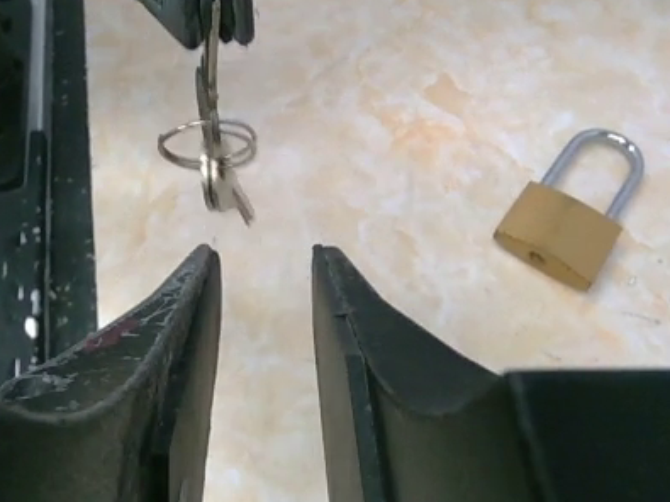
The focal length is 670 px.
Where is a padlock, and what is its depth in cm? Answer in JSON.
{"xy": [552, 231], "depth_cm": 36.3}
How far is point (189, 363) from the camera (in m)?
0.099
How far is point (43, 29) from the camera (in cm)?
51.2
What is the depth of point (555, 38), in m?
0.485
